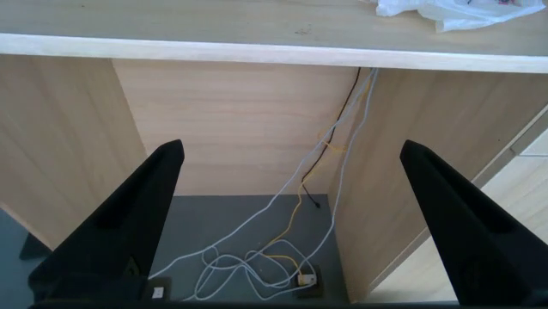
d(the surface at (x=226, y=83), the surface at (x=191, y=269)) (m) = 0.77
d(the surface at (x=299, y=264), the surface at (x=305, y=84)) (m) = 0.75
d(the surface at (x=274, y=252), the surface at (x=104, y=194)) (m) = 0.71
depth at the surface at (x=226, y=83) (m) = 0.94
